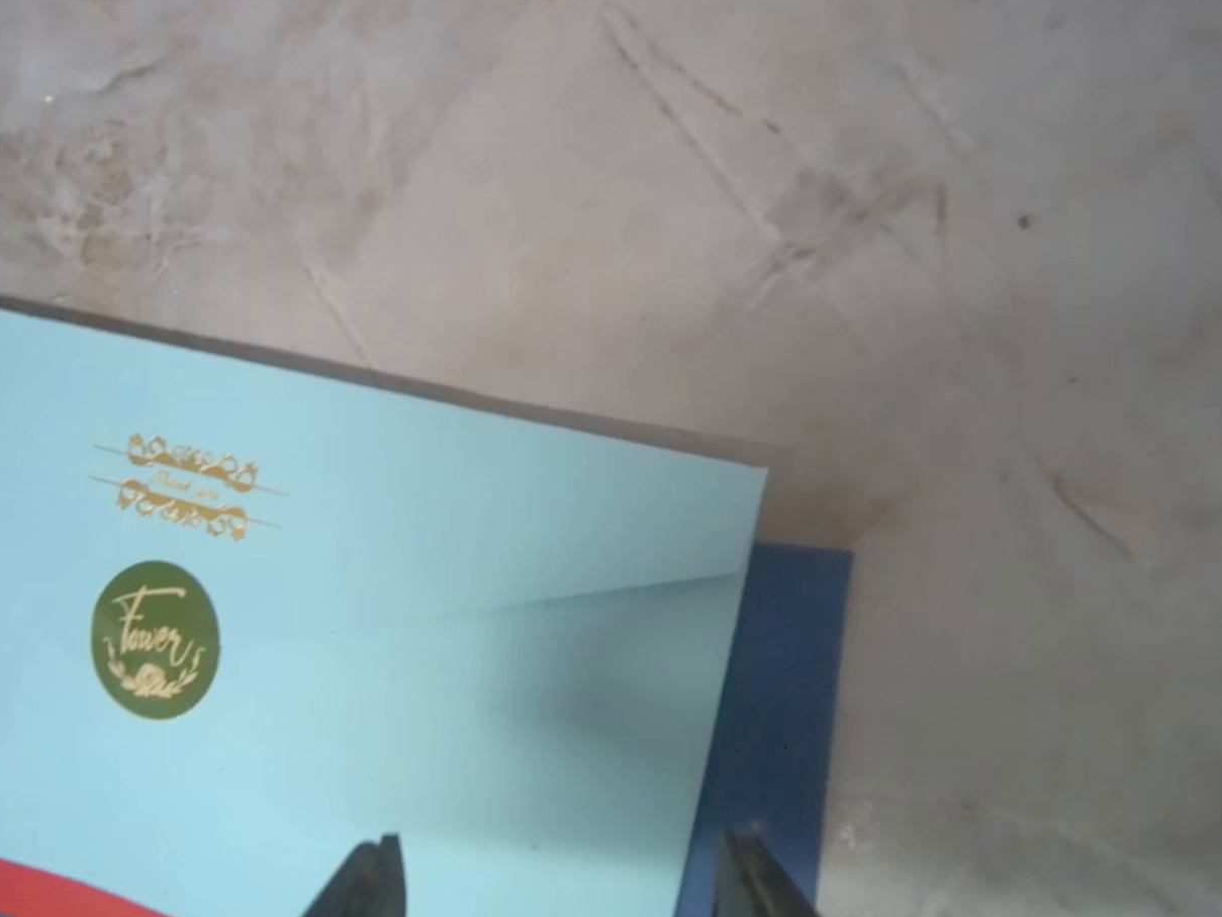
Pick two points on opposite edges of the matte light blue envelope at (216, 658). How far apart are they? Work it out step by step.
True size ≈ 11.1 cm
Opposite edges: (162, 915), (279, 367)
Size in the image = √((279 − 162)² + (915 − 367)²) = 560 px
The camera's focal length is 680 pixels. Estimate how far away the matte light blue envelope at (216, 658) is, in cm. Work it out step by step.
Distance = focal length × true size ÷ size in the image = 680 × 11.1 ÷ 560 = 13.5 cm
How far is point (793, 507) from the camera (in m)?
0.12
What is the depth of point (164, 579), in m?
0.14
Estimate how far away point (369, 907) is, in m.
0.08
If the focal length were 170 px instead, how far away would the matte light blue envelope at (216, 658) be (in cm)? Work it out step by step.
Distance = focal length × true size ÷ size in the image = 170 × 11.1 ÷ 560 = 3.4 cm
